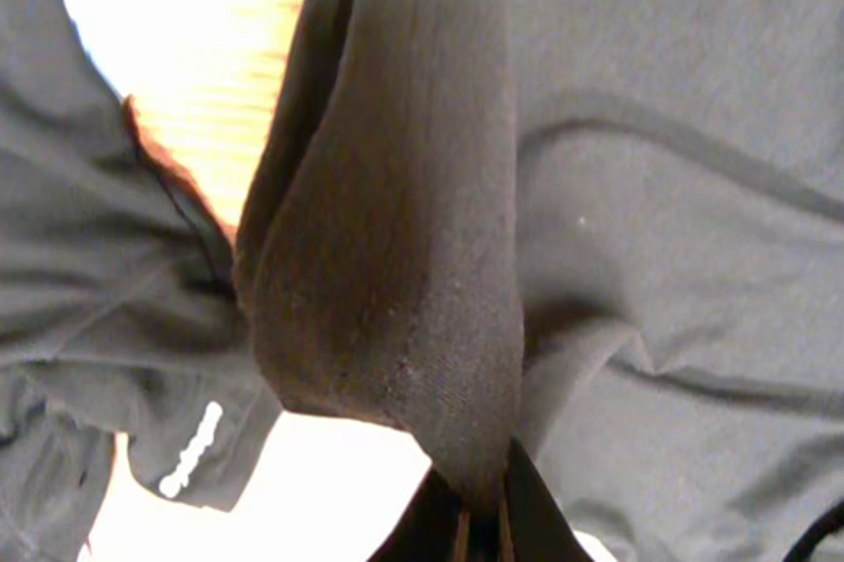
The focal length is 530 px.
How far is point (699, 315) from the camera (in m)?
0.274
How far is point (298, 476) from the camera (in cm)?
29.8
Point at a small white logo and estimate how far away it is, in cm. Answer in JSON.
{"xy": [201, 441], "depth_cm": 27.2}
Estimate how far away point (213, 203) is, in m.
0.241
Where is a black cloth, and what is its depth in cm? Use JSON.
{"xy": [107, 342], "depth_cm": 21.5}
